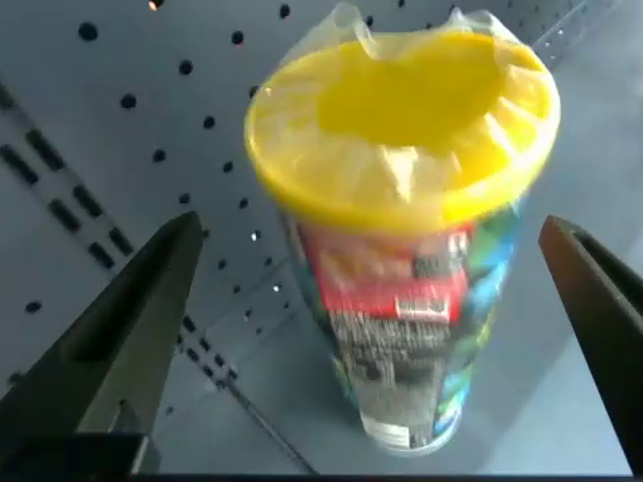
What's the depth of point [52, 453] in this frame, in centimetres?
6.3
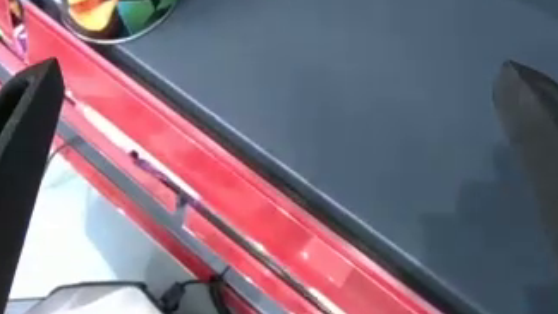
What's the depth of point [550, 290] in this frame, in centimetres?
22.4
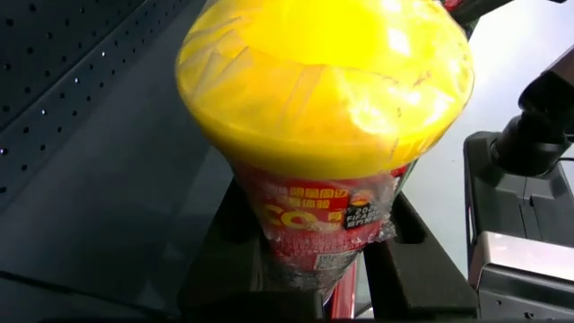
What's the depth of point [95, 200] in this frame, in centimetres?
25.8
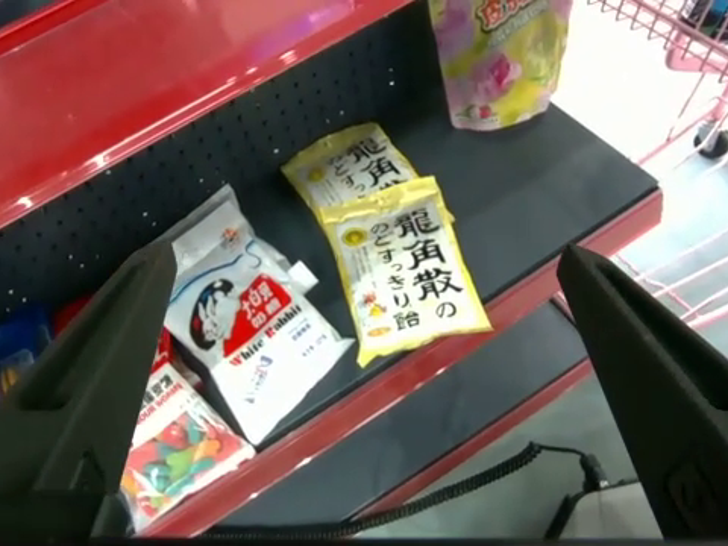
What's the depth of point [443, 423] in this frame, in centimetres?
84.4
